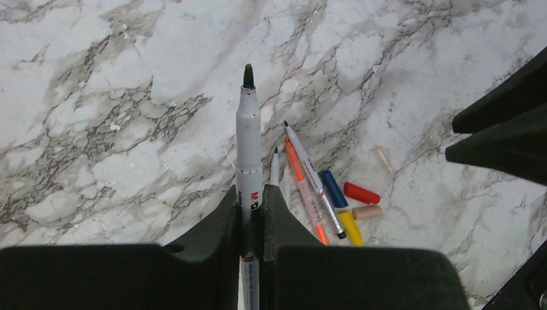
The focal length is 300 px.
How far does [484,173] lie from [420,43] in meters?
0.180

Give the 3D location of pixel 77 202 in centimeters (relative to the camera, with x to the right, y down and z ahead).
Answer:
(-17.1, 4.1, 25.5)

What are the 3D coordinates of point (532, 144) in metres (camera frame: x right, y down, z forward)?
(0.141, -0.006, 0.164)

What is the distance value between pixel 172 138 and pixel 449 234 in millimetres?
331

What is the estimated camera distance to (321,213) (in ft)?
1.027

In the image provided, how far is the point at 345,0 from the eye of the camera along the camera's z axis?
337 millimetres

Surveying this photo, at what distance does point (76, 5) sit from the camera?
26.5 cm

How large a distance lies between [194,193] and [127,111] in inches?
3.79

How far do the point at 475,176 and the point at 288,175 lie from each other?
244 millimetres

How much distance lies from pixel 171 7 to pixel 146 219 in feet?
0.665

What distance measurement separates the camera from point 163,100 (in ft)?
0.916

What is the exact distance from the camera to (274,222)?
9.5cm

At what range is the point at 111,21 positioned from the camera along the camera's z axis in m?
0.272

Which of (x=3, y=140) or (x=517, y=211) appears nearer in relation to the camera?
(x=3, y=140)

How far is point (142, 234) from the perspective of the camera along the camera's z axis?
0.267 metres

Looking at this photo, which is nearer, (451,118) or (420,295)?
(420,295)

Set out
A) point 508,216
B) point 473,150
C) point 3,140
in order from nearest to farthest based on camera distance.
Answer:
point 473,150 < point 3,140 < point 508,216

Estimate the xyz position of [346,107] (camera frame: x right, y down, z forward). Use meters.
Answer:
(0.080, -0.052, 0.328)

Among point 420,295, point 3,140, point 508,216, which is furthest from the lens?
point 508,216

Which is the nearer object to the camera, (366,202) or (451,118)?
(366,202)

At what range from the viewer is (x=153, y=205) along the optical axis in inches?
10.67

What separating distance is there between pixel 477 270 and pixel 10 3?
1.822 feet

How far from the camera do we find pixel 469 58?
37.8cm
